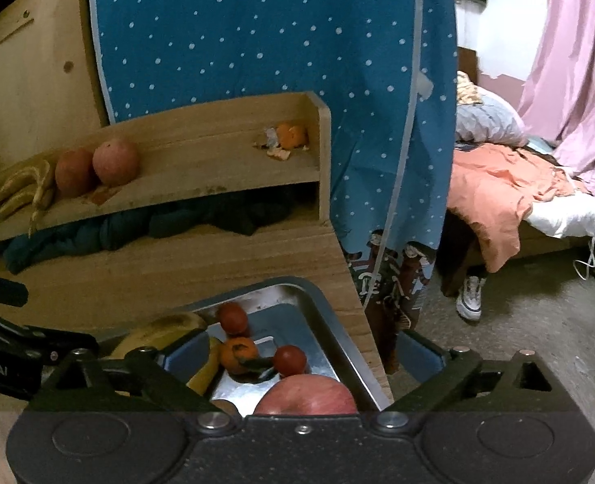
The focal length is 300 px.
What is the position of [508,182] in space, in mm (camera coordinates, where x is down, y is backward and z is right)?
(-266, -1051, 892)

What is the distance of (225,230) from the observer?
36.6 cm

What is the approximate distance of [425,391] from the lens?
0.064m

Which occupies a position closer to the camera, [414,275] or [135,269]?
[135,269]

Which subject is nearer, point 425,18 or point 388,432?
point 388,432

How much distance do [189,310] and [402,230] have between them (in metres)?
0.366

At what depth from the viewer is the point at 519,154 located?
1403 mm

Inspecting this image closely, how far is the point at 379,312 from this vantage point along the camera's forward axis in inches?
25.62

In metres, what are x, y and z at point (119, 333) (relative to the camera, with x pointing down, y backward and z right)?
(0.081, -0.235, -0.164)

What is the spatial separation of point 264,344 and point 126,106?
1.196ft

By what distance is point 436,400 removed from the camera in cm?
5.9

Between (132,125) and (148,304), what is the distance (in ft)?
0.815

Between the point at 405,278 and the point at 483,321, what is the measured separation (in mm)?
793

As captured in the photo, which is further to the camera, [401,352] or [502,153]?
[502,153]

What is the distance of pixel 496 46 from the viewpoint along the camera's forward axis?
74.57 inches

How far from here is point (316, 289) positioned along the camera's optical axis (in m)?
0.268

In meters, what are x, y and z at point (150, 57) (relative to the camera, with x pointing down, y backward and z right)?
(-0.242, -0.308, -0.191)

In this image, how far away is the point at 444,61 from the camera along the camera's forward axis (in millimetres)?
301

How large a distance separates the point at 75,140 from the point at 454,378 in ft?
1.633

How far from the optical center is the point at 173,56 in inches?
12.41

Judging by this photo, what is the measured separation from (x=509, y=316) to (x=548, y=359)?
0.276m

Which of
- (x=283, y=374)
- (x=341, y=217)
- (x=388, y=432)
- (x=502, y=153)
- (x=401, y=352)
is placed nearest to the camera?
(x=388, y=432)

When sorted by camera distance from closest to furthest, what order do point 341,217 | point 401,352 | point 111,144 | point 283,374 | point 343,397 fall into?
point 401,352 < point 343,397 < point 283,374 < point 111,144 < point 341,217
